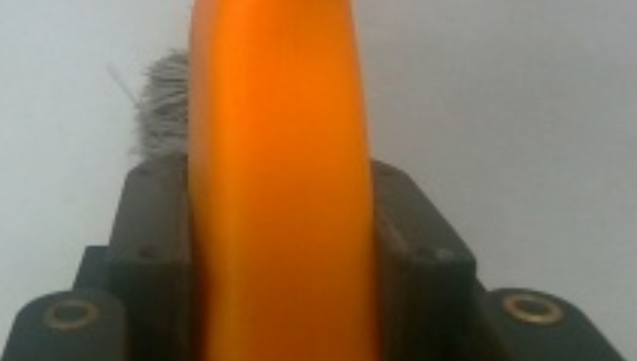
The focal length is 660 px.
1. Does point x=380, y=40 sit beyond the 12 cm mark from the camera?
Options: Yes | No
Yes
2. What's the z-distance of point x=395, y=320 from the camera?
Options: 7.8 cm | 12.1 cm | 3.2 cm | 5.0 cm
7.8 cm
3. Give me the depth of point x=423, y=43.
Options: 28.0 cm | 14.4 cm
14.4 cm
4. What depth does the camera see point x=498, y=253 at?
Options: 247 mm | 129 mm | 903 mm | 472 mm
129 mm
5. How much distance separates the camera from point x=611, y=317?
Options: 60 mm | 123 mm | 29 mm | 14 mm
123 mm
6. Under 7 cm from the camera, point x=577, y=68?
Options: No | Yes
No
